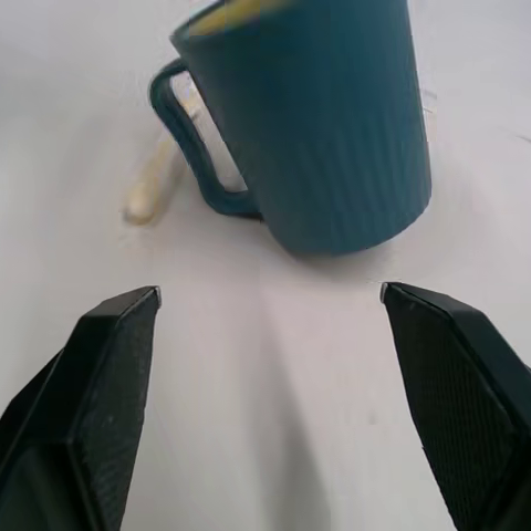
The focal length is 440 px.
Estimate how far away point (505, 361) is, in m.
0.064
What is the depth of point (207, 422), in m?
0.147
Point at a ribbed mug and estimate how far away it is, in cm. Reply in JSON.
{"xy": [314, 122], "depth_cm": 13.7}
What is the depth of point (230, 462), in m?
0.139
